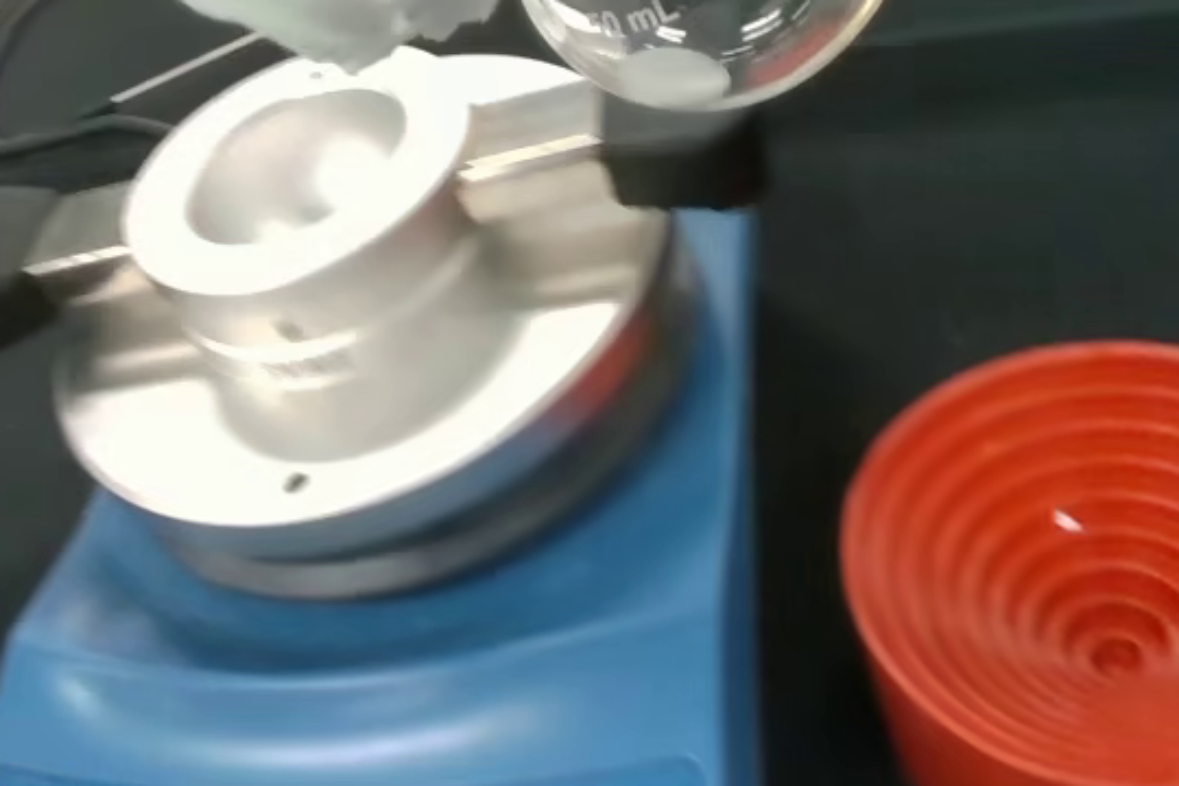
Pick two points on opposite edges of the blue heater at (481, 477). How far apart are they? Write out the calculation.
Physical size ≈ 13.3 cm
Endpoints: (97, 477), (747, 477)
Size in the image = 747 - 97 = 650 px
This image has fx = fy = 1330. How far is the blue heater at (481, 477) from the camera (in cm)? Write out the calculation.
Distance from the camera = focal length · physical size / size in the image = 1330 · 13.3 / 650 = 27.2 cm
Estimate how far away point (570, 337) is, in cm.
25.6
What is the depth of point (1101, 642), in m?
0.272
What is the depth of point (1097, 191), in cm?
36.2
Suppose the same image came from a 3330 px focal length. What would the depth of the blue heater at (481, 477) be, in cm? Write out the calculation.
Distance from the camera = focal length · physical size / size in the image = 3330 · 13.3 / 650 = 68.1 cm
